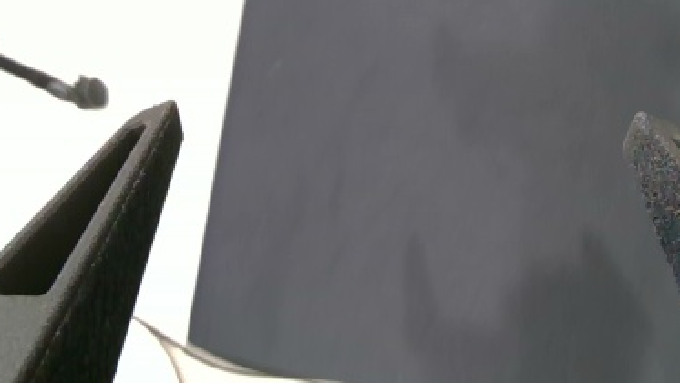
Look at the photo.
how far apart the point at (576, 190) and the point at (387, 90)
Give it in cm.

12.6cm

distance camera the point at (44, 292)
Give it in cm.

8.5cm

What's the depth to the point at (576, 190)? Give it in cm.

32.3cm

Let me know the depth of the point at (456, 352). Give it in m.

0.341m

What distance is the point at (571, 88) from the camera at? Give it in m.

0.327m

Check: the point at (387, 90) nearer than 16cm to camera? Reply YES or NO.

NO

